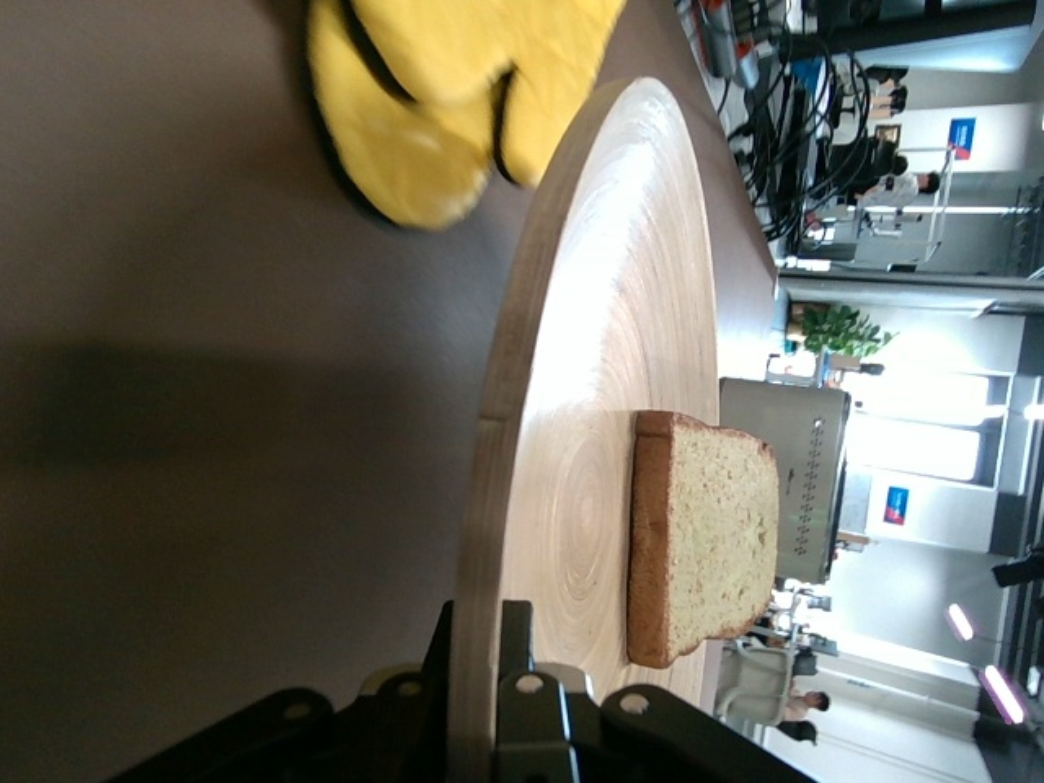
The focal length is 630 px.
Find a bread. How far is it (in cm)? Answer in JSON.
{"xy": [700, 540], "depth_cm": 29.8}
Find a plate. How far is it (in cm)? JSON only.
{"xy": [602, 327], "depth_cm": 23.9}
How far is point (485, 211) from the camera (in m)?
0.30
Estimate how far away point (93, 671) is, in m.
0.16
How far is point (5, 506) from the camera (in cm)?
13.9
